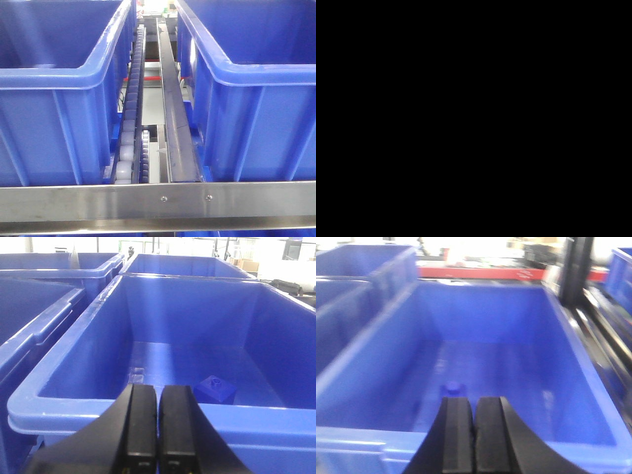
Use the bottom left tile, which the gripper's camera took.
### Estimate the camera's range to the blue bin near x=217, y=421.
14.8 centimetres

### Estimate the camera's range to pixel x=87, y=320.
28.9 centimetres

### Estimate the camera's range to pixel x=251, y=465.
16.6 centimetres

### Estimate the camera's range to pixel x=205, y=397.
33.2 centimetres

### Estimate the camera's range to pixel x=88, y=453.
6.3 centimetres

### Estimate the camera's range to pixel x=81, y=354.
25.3 centimetres

